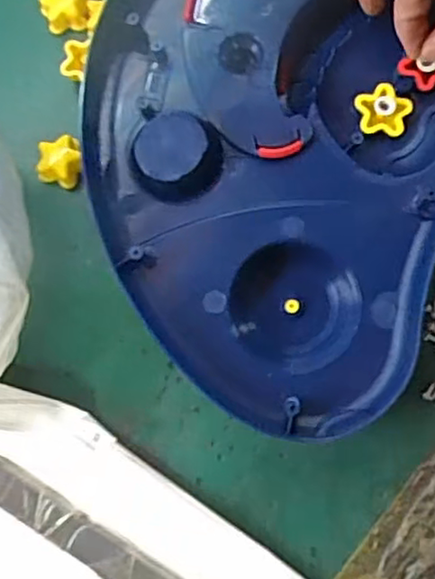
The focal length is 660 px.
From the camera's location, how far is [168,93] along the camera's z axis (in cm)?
31.1

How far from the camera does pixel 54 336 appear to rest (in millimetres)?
337

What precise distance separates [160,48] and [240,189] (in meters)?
0.081

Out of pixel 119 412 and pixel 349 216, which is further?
pixel 119 412

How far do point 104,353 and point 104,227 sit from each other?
67 mm

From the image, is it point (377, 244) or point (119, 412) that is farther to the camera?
point (119, 412)

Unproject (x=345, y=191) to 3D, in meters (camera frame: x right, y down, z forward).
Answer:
(0.059, -0.045, 0.299)

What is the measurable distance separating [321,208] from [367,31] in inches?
3.88

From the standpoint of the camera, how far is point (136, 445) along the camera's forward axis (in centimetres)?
32.8

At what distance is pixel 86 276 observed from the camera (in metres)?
0.336

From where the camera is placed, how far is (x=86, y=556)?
315 millimetres

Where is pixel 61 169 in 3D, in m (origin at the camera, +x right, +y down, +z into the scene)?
(-0.077, -0.060, 0.329)

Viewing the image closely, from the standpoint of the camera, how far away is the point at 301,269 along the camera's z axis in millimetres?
310

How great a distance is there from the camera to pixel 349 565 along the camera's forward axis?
31.4 cm

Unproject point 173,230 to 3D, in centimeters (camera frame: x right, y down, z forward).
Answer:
(-2.0, -2.7, 30.2)

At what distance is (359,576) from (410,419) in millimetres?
73

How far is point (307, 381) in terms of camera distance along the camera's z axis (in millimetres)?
293

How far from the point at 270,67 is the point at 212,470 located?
0.633ft

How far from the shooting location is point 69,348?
13.20 inches

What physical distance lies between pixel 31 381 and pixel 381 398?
6.53 inches

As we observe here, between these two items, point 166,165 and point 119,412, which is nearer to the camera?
point 166,165
